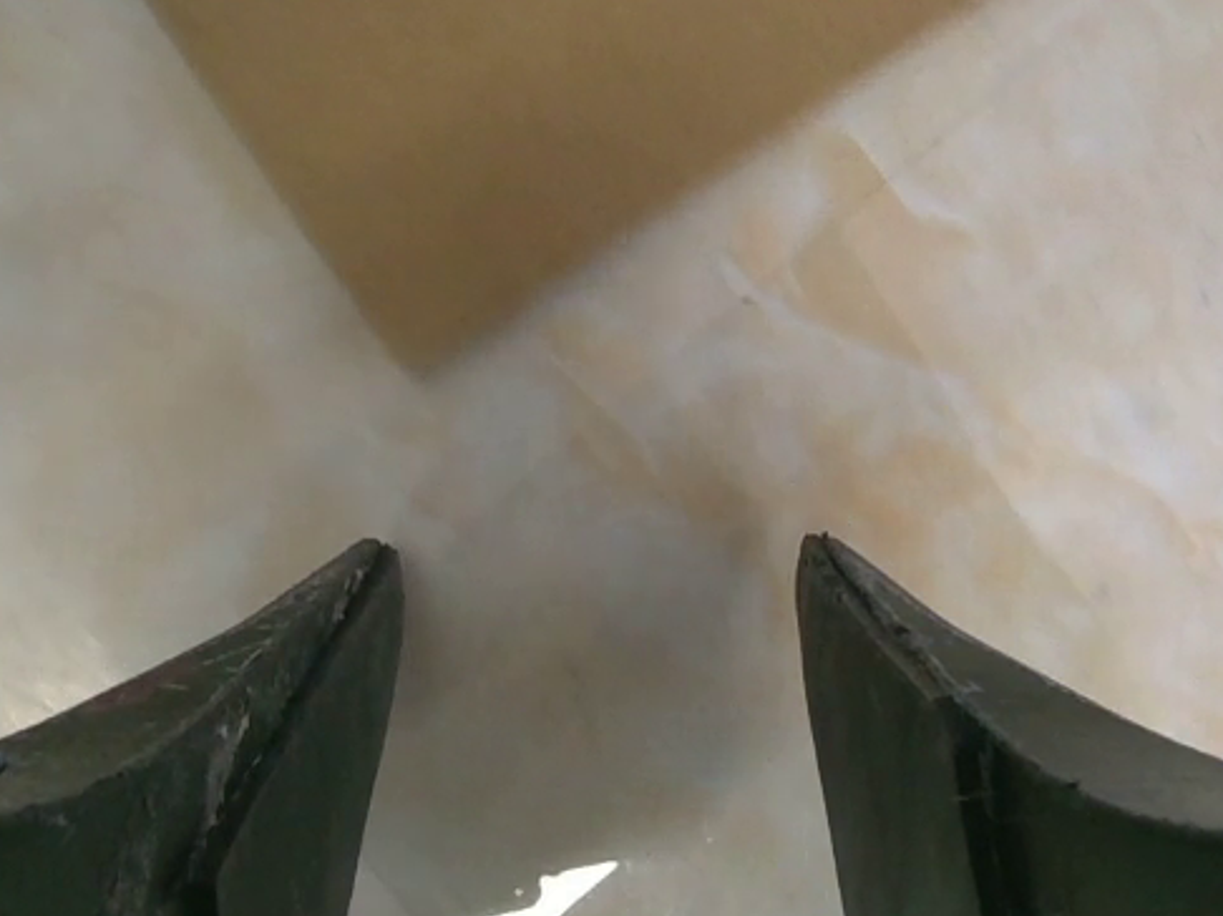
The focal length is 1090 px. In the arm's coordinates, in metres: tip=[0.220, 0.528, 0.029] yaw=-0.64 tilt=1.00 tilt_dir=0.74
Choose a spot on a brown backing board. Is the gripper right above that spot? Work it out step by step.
Brown backing board: at (504, 26)
Going straight down, the gripper lands at: (578, 559)
Gap right in the image ≈ -0.013 m
Gap up in the image ≈ 0.076 m
Image right, in the arm's axes = (cos(yaw), sin(yaw)) = (cos(-0.64), sin(-0.64)) = (0.802, -0.597)
Image up, in the arm's axes = (-sin(yaw), cos(yaw)) = (0.597, 0.802)
Move = gap right × image right + gap up × image up = -0.013 × (0.802, -0.597) + 0.076 × (0.597, 0.802) = (0.035, 0.069) m
Target = tip + move = (0.220, 0.528) + (0.035, 0.069) = (0.255, 0.597) m
Distance to move = √(0.035² + 0.069²) = 0.077 m
Lined up (within 0.02 m)? 0.077 ≥ 0.02, so no
